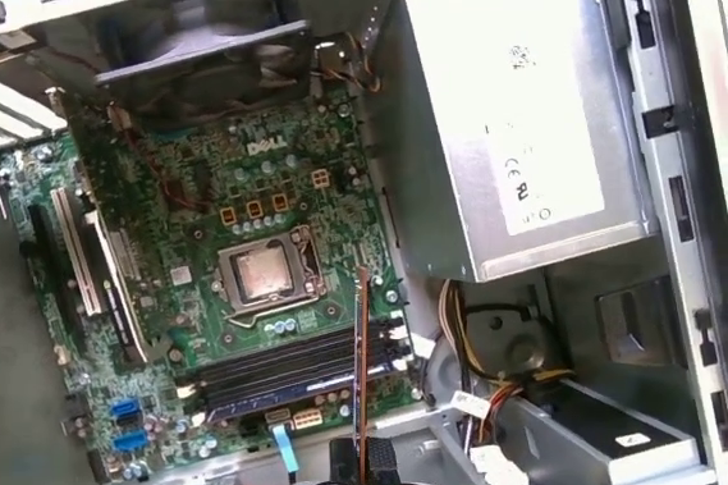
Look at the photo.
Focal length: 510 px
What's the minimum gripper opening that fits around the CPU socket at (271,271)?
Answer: 4.7 cm
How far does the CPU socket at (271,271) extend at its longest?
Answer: 6.7 cm
